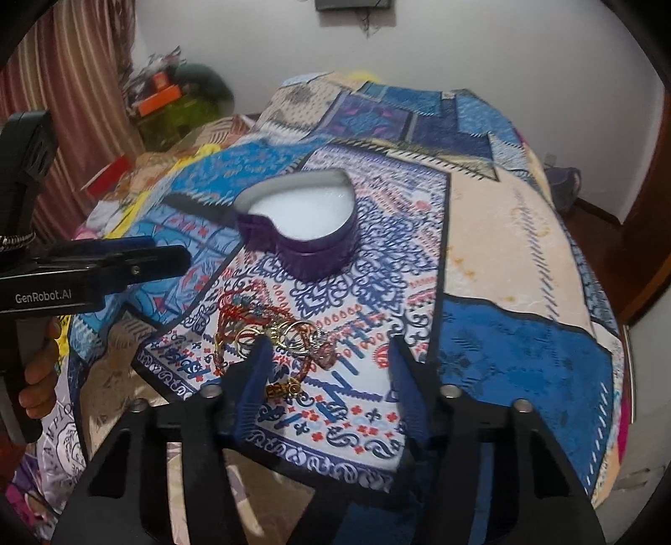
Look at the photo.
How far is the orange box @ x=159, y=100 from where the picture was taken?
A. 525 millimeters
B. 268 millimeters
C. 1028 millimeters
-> C.
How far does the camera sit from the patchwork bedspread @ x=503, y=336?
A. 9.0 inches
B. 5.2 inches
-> B.
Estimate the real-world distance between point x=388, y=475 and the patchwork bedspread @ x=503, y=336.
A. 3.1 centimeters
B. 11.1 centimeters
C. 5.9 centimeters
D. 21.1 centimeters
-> B.
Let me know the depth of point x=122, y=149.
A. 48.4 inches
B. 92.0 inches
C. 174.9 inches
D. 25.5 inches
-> A.
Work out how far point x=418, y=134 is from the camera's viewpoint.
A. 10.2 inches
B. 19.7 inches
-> B.
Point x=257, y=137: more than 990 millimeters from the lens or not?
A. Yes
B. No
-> B.
